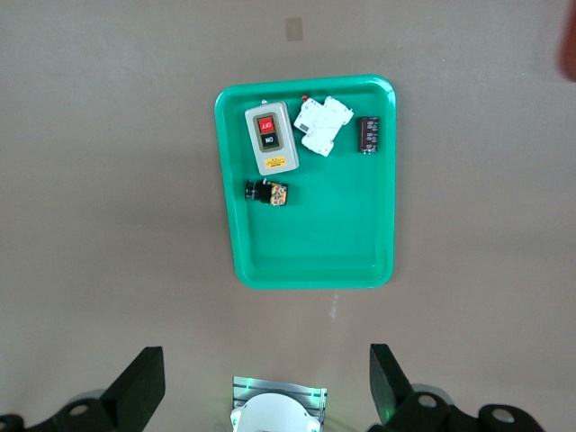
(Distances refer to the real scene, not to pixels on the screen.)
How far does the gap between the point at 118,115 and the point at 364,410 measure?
71.7 cm

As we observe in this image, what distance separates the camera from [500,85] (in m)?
0.485

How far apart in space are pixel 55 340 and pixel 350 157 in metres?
0.721

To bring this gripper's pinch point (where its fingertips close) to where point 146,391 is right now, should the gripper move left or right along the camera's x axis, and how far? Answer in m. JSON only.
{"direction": "left", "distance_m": 0.045}

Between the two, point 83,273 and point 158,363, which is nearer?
point 158,363

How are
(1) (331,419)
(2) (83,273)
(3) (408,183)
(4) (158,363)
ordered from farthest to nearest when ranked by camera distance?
(1) (331,419) → (2) (83,273) → (3) (408,183) → (4) (158,363)

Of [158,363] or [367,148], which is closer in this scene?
[158,363]

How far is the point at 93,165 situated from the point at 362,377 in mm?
631

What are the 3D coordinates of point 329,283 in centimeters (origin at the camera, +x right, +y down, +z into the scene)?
(6.6, 10.7, 59.1)

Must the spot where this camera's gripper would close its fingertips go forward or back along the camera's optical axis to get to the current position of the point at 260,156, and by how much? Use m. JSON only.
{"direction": "forward", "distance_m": 0.343}

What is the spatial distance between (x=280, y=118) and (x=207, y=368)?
1.725ft

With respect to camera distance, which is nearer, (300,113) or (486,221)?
(300,113)

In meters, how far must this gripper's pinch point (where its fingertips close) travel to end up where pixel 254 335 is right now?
0.537

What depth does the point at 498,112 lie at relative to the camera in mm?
497

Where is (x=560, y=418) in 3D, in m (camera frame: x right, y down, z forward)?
(0.506, 0.374, 0.653)

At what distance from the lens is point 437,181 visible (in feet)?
1.767

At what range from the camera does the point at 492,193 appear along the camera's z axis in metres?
0.535

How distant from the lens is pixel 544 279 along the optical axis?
569 mm

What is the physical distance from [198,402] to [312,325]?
1.075ft

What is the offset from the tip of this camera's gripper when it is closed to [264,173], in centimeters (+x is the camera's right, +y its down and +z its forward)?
(-2.9, -13.1, 35.5)

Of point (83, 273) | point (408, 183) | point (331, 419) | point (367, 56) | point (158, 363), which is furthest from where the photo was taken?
point (331, 419)

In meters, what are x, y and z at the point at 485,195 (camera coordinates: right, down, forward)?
(0.302, -0.037, 0.537)

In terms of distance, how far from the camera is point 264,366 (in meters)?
0.695

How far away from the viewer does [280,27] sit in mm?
494

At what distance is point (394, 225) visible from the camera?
56.9 cm

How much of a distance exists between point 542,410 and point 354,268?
18.11 inches

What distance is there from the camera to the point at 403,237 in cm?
57.4
